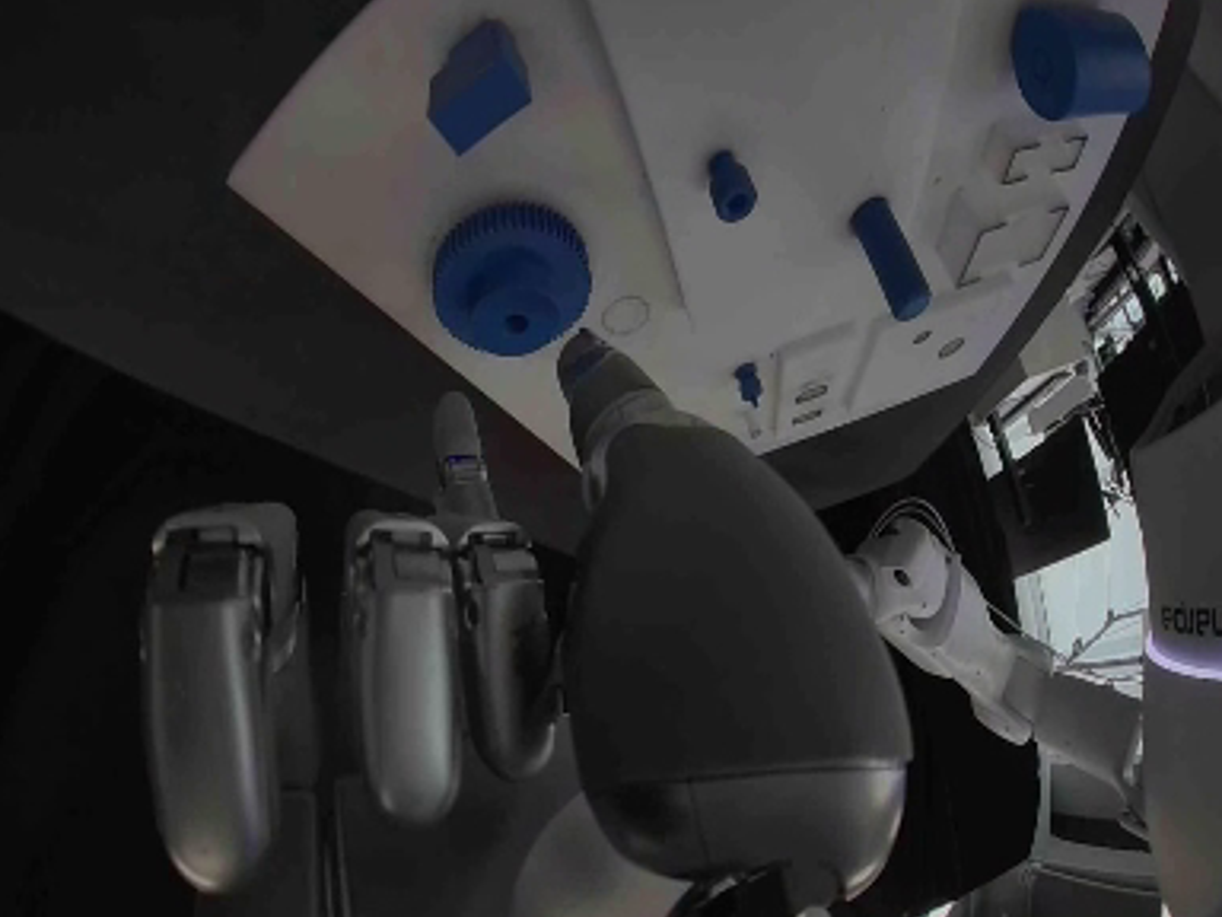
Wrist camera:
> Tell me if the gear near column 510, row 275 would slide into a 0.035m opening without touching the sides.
No.
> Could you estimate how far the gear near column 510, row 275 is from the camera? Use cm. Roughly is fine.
14cm.
